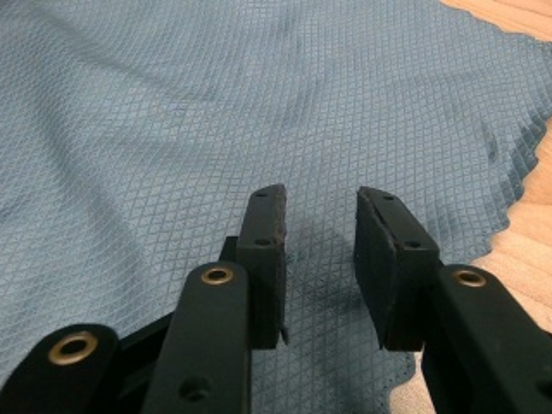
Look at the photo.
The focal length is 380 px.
Q: Compare the point at (204,214) with the point at (85,21): which one is closer to the camera?
A: point at (204,214)
Q: How far is the point at (540,190) from where the picture was taken? Give it in cm. Number only.
A: 12.2
Q: Work out how far the point at (106,235) is from the point at (218,150). Give it in cm. Number only.
A: 4.5
Q: How far is the point at (411,218) from where the picture was taken? Give it in cm. Number only.
A: 8.1
Q: Which is closest to the camera between the point at (31,107) and the point at (106,235)?
A: point at (106,235)
Q: How far away does the point at (218,150) sit from the point where this was shot? Give it in cm. Number only.
A: 13.2
